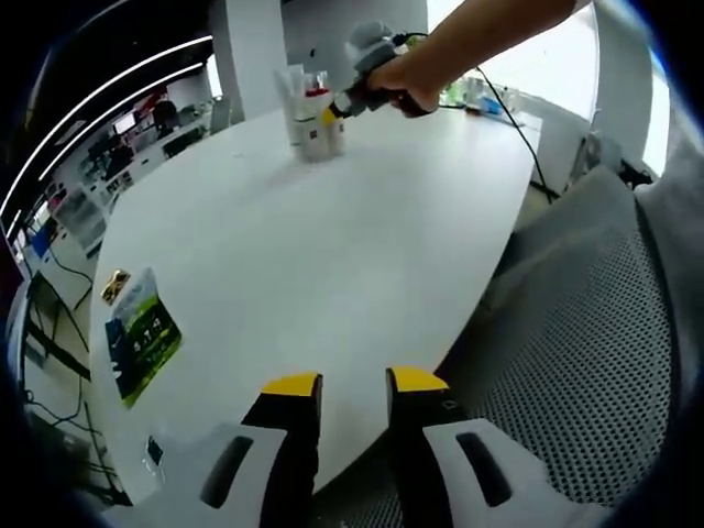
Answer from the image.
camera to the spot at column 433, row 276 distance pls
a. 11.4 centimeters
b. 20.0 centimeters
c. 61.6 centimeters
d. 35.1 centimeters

b.

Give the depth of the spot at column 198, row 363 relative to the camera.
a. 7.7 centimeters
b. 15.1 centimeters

b.

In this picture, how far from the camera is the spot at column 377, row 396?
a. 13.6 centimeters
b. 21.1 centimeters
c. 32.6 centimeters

a.

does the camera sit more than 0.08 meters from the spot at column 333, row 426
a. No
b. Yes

b.

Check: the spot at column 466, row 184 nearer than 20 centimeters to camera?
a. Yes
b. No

b.

